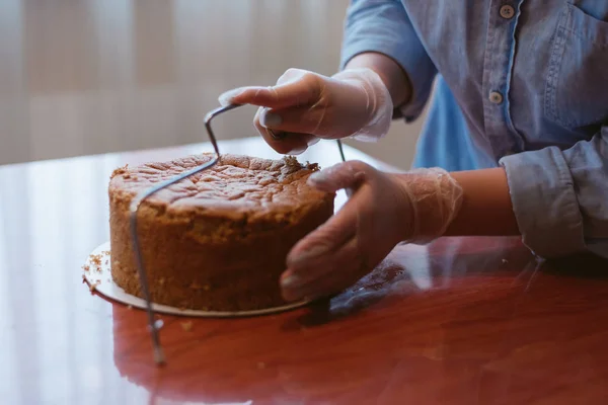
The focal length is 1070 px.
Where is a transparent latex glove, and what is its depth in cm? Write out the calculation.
Position in the image: (368, 224)
Endpoints: (281, 282), (447, 173)
Size in pixels = √((447 - 281)² + (282 - 173)²) = 199 px
Actual size ≈ 15.9 cm
Depth = focal length × actual size / size in pixels = 1070 × 15.9 / 199 = 85.5 cm
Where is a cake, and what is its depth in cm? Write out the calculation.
Position in the image: (214, 229)
Endpoints: (110, 247), (331, 209)
Size in pixels = √((331 - 110)² + (247 - 209)²) = 224 px
Actual size ≈ 17.8 cm
Depth = focal length × actual size / size in pixels = 1070 × 17.8 / 224 = 85.0 cm
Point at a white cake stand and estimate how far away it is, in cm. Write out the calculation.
Position in the image: (119, 295)
Endpoints: (84, 272), (307, 303)
Size in pixels = √((307 - 84)² + (303 - 272)²) = 225 px
Actual size ≈ 19.1 cm
Depth = focal length × actual size / size in pixels = 1070 × 19.1 / 225 = 90.8 cm
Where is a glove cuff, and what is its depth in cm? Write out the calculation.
Position in the image: (373, 101)
Endpoints: (361, 69), (381, 137)
Size in pixels = √((381 - 361)² + (137 - 69)²) = 71 px
Actual size ≈ 7.1 cm
Depth = focal length × actual size / size in pixels = 1070 × 7.1 / 71 = 107.0 cm
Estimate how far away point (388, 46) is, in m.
1.127
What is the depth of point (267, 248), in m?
0.845
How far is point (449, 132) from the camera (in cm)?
125.7
